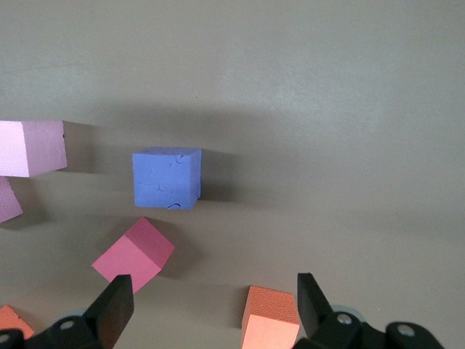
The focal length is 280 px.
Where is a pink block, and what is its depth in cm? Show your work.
Position in the image: (141, 252)
Edge pixels: (118, 240), (153, 276)
Size in the image = sqrt((153 - 118)^2 + (276 - 240)^2) = 50 px
Physical size ≈ 5.7 cm
Depth = focal length * physical size / size in the image = 280 * 5.7 / 50 = 31.9 cm
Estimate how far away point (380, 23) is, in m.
0.304
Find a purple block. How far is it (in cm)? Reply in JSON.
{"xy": [10, 209], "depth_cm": 36.4}
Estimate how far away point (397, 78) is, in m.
0.315
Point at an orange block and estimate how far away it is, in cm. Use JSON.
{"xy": [270, 320], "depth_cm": 32.6}
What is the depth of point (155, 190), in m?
0.300
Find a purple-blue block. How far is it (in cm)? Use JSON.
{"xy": [167, 172], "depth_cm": 29.5}
